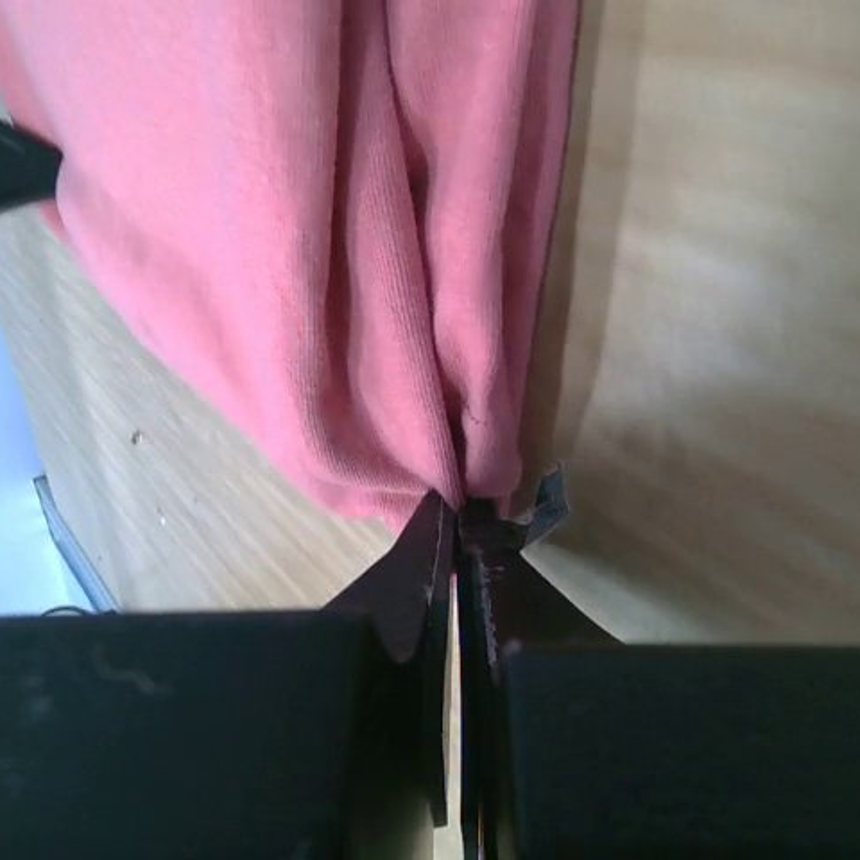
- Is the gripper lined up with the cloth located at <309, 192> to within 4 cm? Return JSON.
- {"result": false}
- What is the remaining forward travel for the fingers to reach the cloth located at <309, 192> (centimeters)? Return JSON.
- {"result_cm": 3}
